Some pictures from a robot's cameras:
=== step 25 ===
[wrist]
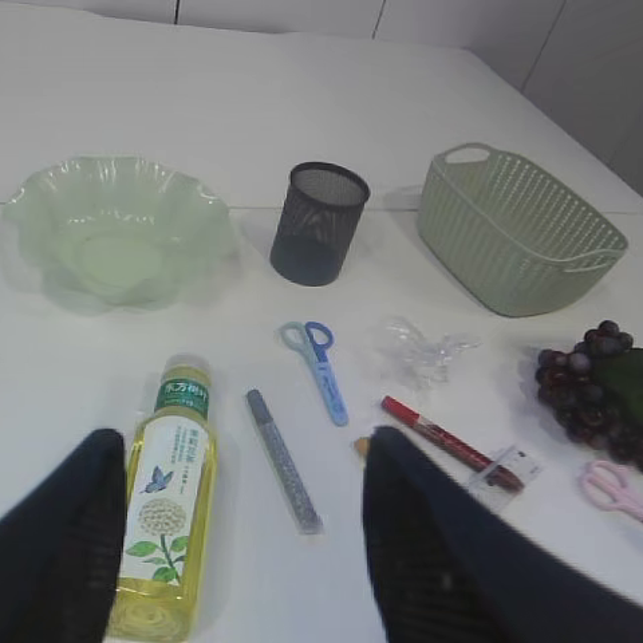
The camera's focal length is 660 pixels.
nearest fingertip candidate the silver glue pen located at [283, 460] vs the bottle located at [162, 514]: The bottle
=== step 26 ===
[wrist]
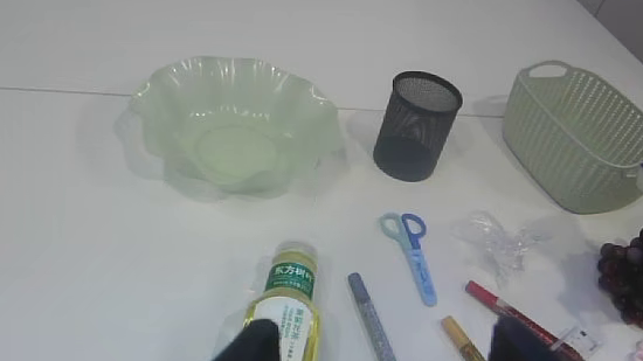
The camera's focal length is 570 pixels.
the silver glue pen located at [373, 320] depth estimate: 0.518 meters
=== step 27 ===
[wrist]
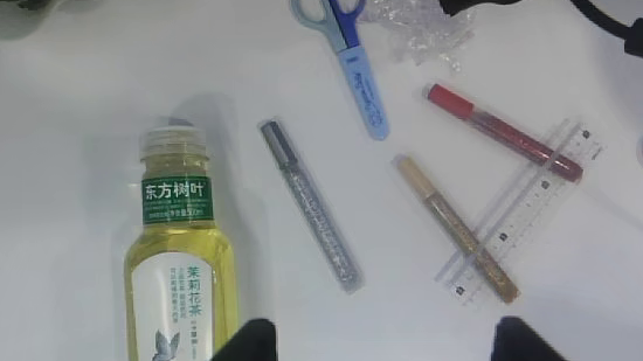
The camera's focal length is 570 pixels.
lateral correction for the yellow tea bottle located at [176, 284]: Left
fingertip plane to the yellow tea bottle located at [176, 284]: 0.190 meters
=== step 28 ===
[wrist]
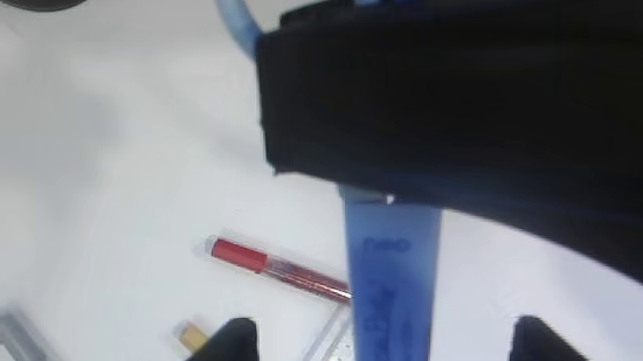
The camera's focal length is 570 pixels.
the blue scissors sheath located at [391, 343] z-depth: 0.110 meters
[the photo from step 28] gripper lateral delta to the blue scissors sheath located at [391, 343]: Right by 0.001 meters
